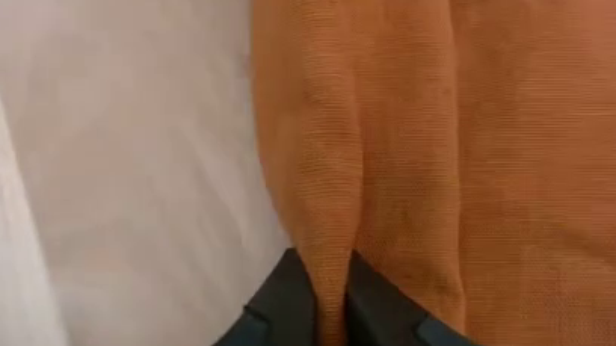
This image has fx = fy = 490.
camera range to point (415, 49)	5 inches.
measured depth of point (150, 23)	5 inches.
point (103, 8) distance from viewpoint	5 inches.
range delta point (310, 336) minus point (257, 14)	-2 inches.
